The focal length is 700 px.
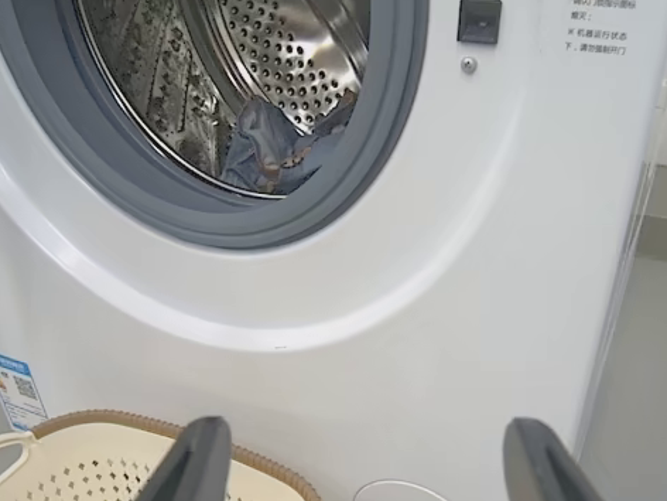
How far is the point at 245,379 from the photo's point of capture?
1.702ft

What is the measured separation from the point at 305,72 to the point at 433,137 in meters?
0.365

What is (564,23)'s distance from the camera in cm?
32.5

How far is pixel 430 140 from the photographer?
0.395 metres

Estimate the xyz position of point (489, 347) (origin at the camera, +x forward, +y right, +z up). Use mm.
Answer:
(411, 92, -58)

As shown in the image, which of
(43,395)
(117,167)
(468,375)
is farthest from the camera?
(43,395)

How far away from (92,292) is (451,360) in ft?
0.943

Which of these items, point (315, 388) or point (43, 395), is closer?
point (315, 388)

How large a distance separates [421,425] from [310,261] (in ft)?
0.436

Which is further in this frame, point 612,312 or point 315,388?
point 315,388

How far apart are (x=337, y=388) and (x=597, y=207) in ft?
0.715

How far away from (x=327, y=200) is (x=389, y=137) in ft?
0.190

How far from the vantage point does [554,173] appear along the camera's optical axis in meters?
0.354

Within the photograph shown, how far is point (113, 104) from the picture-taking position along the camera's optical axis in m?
0.554

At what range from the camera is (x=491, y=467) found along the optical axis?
451 mm

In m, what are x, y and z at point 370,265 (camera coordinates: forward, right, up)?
(0.446, 0.023, -0.010)

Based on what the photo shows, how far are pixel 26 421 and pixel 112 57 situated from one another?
362 millimetres

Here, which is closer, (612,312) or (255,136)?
(612,312)

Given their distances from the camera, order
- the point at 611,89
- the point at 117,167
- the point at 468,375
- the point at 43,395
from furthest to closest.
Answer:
the point at 43,395 → the point at 117,167 → the point at 468,375 → the point at 611,89

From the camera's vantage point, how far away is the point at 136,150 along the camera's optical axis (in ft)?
1.792

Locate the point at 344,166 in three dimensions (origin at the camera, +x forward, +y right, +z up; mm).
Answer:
(421, 6, 49)

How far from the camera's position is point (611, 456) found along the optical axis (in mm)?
675

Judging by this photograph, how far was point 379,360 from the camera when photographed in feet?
1.488
